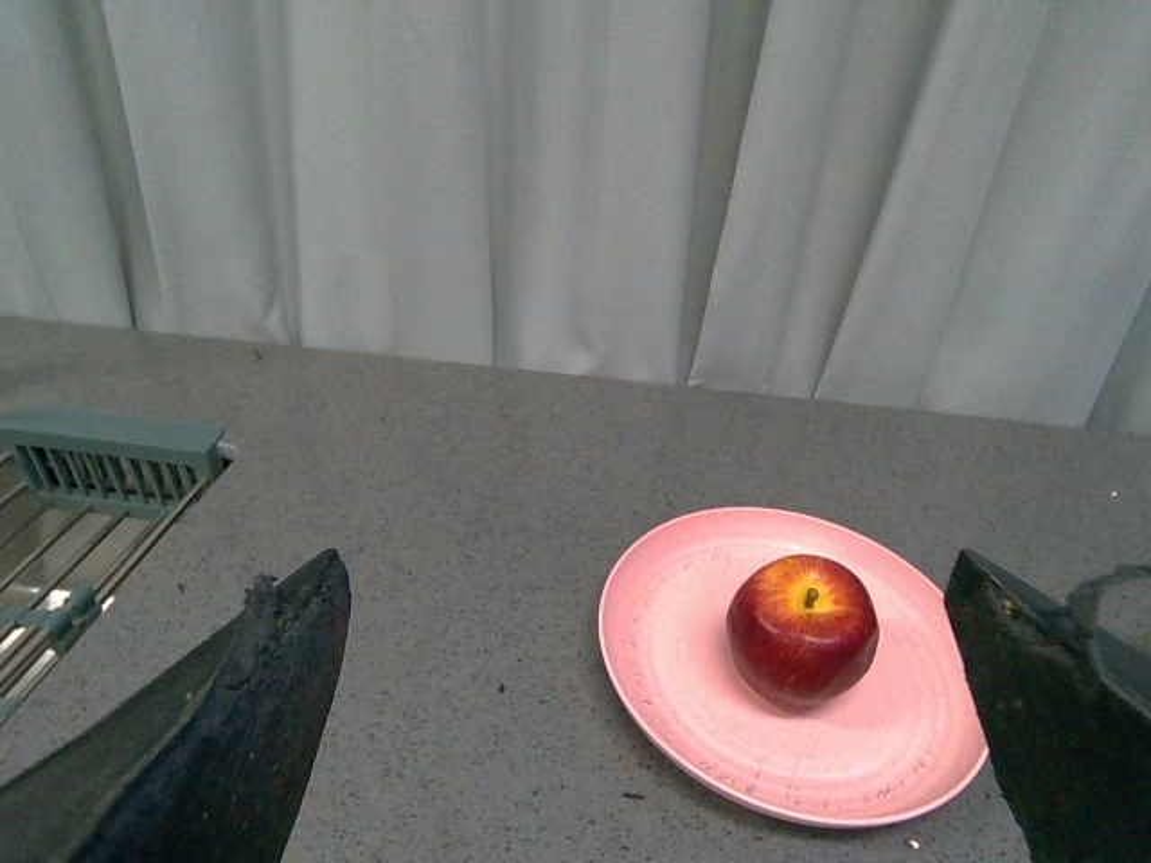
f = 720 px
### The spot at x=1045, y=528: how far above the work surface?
Its height is 0.0 inches.

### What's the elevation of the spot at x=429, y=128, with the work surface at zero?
Its height is 9.1 inches.

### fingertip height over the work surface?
The tips are 11.1 inches up.

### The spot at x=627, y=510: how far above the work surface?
Its height is 0.0 inches.

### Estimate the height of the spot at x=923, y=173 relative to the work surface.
It's 9.1 inches up.

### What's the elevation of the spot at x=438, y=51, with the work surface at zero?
It's 11.5 inches up.

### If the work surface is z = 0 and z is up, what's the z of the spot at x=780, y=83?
It's 11.3 inches up.

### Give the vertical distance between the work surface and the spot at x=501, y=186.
It's 7.3 inches up.

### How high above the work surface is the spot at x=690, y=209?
Its height is 7.1 inches.

